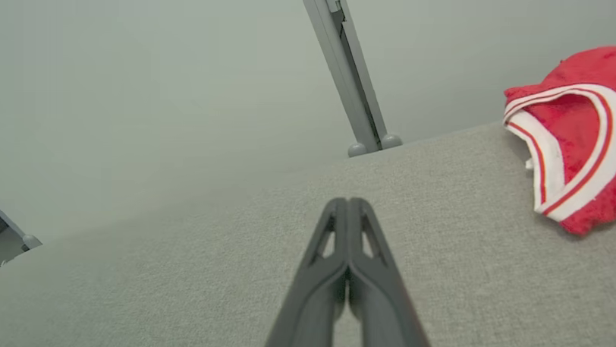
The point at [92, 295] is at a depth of 40 centimetres.
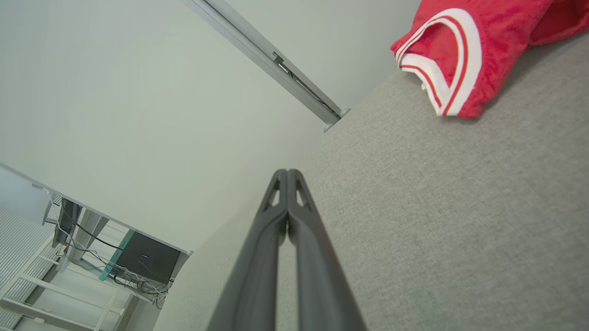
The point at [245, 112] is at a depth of 71 centimetres.
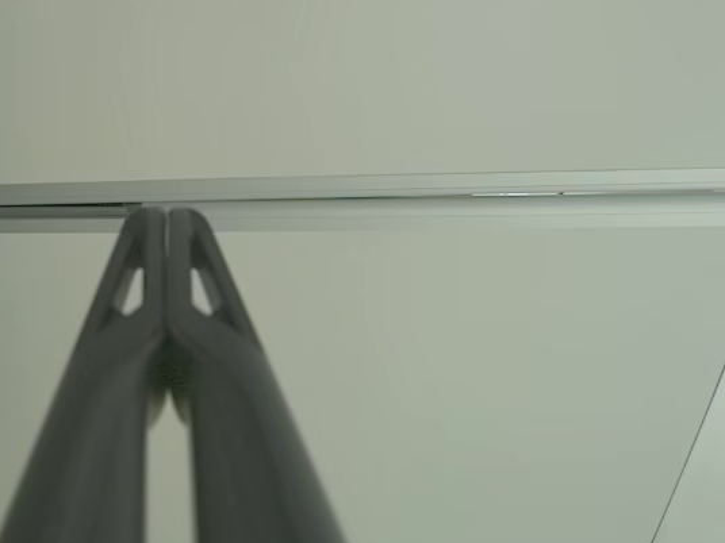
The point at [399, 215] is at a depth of 79 centimetres.
